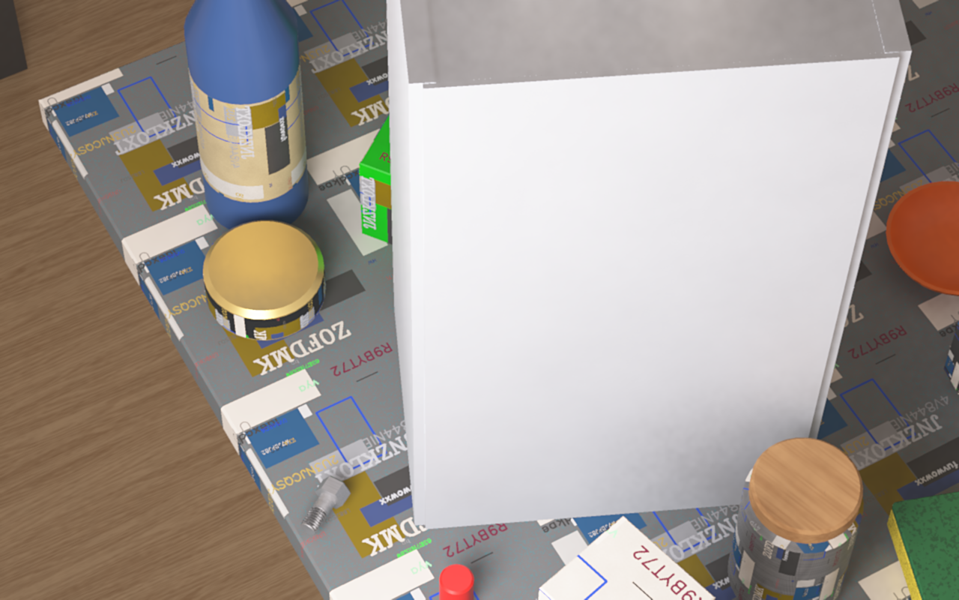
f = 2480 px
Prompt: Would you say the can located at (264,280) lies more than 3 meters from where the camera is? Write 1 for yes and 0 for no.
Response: 0

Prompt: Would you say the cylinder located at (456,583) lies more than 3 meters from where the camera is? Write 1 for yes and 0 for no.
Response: 0

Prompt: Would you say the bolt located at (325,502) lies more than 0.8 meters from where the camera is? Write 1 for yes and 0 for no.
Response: 1

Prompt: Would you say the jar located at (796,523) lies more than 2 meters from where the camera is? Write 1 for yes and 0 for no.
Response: 0

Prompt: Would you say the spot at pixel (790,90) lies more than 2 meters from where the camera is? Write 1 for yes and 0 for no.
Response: 0

